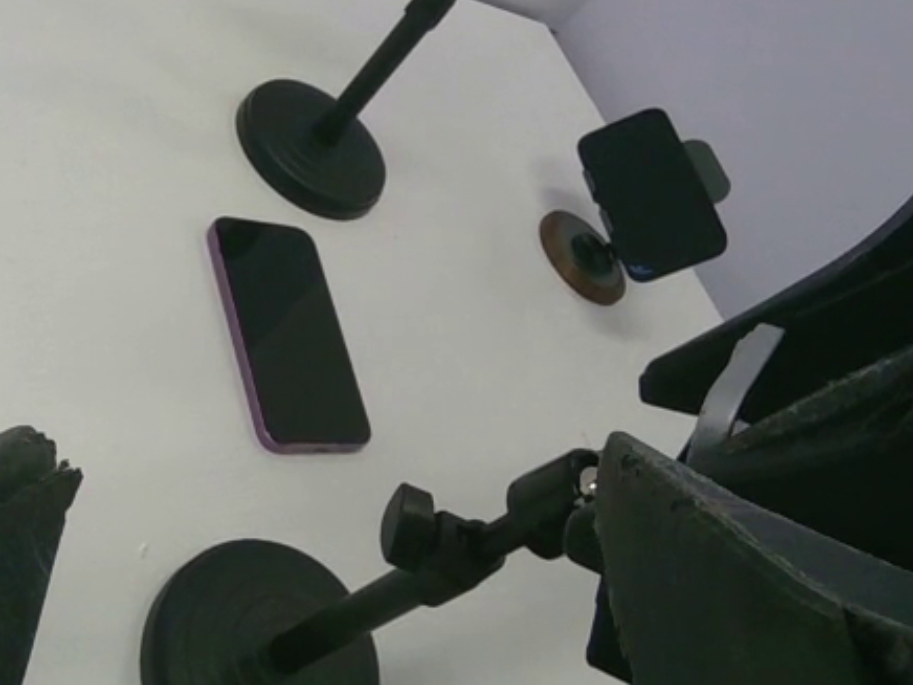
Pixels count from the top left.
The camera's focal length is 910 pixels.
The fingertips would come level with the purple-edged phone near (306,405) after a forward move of 20 cm.
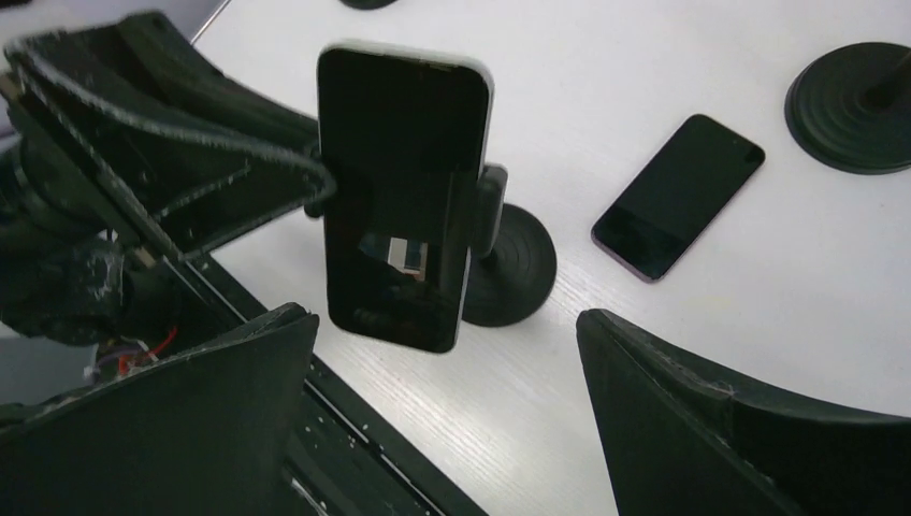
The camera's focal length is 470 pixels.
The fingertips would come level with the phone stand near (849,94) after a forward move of 25 cm.
